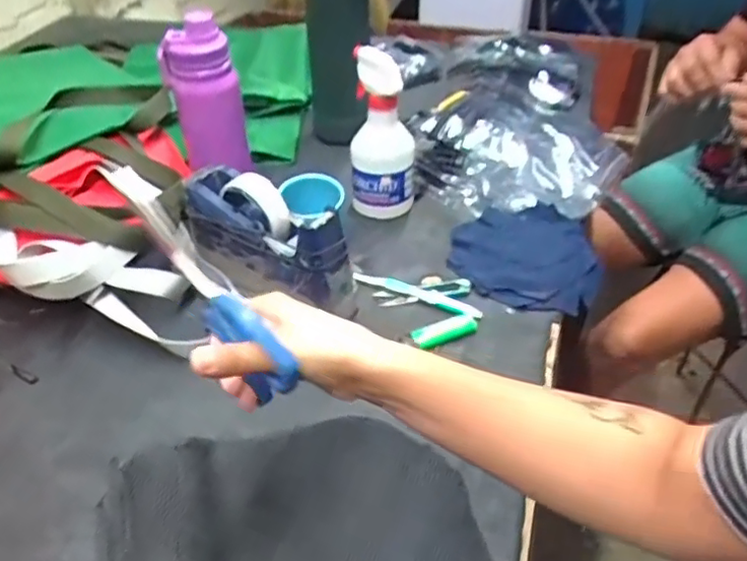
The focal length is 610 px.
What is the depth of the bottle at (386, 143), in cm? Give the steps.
Edge pixels: (383, 51), (382, 220)
Actual span: about 20.4 cm
Span in the image = sqrt((383 - 382)^2 + (220 - 51)^2) = 169 px
Depth = focal length * actual span / span in the image = 610 * 20.4 / 169 = 73.6 cm
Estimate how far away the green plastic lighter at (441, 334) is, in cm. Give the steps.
Edge pixels: (408, 344), (477, 320)
Actual span: about 7.3 cm
Span in the image = sqrt((477 - 408)^2 + (344 - 320)^2) = 73 px
Depth = focal length * actual span / span in the image = 610 * 7.3 / 73 = 61.0 cm
